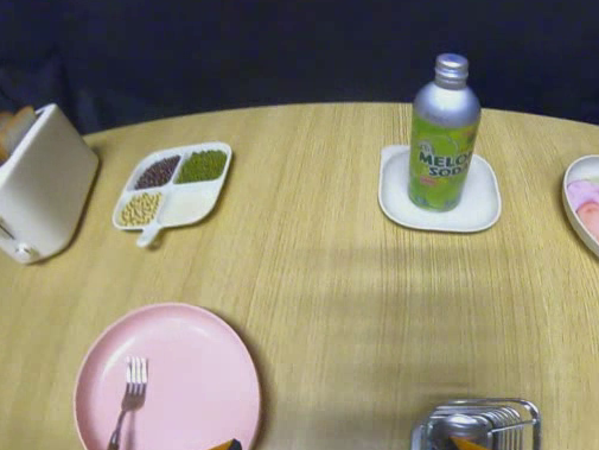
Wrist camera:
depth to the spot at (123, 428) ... 29.1 centimeters.
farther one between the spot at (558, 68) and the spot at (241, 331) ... The spot at (558, 68).
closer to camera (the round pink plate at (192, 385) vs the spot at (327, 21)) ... The round pink plate at (192, 385).
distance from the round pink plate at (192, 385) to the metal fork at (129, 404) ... 7.1 centimeters.
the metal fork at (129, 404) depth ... 30.4 centimeters.
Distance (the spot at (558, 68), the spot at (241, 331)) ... 63.1 centimeters.
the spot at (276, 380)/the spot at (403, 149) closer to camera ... The spot at (276, 380).
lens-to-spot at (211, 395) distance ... 30.1 centimeters.
